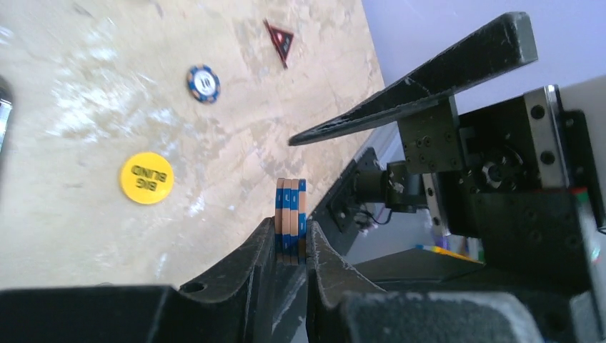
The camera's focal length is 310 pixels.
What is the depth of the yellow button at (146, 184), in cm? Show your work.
Real size ~ 4.9 cm
Edge pixels: (146, 152), (146, 204)
Size in the image = 204 - 152 = 52 px
Distance = focal length * real size / size in the image = 310 * 4.9 / 52 = 29.2 cm
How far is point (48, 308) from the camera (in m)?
0.03
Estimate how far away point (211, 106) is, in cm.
35.7
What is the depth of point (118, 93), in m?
0.28
